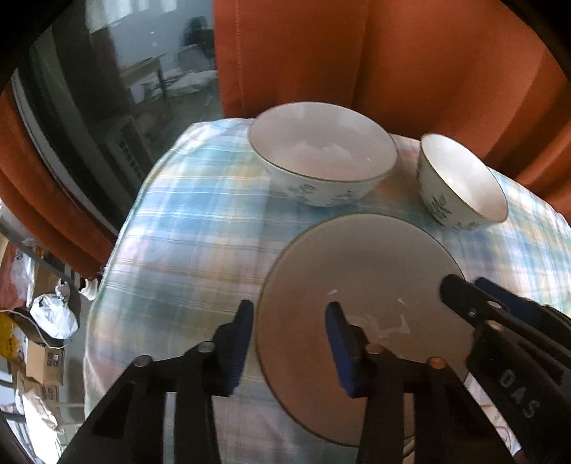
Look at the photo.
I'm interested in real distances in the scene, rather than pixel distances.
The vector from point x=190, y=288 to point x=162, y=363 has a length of 4.2 in.
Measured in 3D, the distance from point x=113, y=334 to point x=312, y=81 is 14.3 in.
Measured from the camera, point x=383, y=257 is 5.1 in away.
